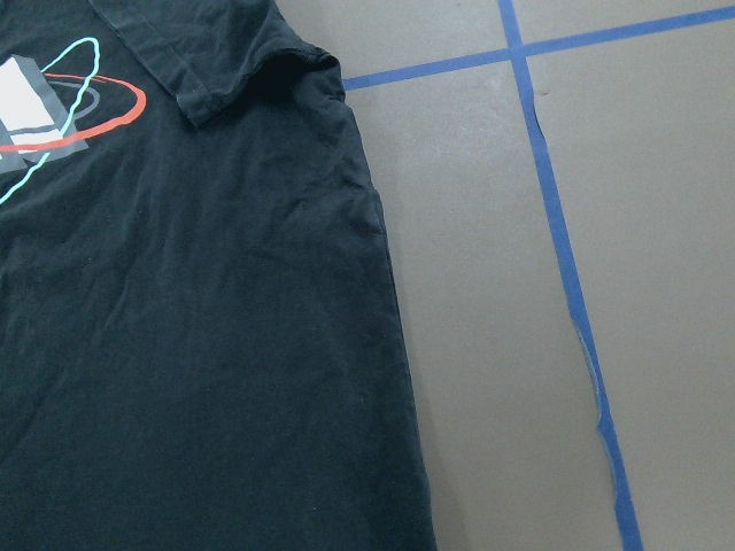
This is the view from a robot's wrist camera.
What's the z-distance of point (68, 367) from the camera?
Roughly 34.5 cm.
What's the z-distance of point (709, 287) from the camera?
Roughly 30.5 cm.
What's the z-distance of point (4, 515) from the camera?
Roughly 32.1 cm.
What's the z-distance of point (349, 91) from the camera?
Roughly 38.6 cm.
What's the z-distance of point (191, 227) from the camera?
Roughly 36.5 cm.
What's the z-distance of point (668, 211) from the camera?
Roughly 32.3 cm.
